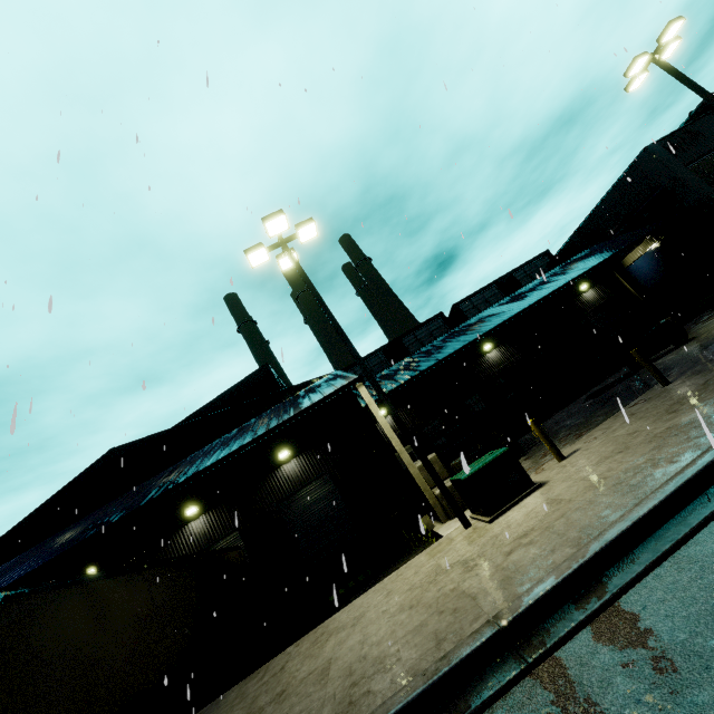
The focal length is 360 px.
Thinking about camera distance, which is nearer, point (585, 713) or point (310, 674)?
point (585, 713)

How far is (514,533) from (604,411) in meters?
8.15

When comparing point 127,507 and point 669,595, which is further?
point 127,507

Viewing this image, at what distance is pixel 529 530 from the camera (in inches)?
244

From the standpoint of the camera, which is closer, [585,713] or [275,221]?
[585,713]

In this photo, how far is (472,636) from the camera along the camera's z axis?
424 cm

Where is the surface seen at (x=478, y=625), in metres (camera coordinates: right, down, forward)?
(1.50, 3.34, 4.44)

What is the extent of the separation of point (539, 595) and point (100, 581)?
937cm

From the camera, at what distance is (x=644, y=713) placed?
2602mm

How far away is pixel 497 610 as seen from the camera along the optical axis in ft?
14.7

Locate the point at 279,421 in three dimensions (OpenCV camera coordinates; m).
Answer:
(-2.86, 2.37, 13.17)

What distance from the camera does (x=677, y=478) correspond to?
4.75m

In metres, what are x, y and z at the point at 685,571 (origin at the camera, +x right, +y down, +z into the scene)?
(3.32, 2.17, 3.61)

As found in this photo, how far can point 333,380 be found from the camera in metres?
16.0

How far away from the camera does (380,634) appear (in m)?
5.95

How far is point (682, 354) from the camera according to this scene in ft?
43.1

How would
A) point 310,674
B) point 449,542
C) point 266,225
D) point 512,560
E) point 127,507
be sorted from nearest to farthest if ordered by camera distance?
1. point 512,560
2. point 310,674
3. point 449,542
4. point 266,225
5. point 127,507

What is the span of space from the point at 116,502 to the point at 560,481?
58.4 feet

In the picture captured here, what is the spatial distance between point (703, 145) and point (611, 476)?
29.4m

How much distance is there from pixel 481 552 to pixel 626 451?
343 centimetres

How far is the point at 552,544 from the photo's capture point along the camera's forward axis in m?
5.20

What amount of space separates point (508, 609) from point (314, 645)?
16.9 ft

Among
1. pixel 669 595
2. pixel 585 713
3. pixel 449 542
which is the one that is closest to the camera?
pixel 585 713
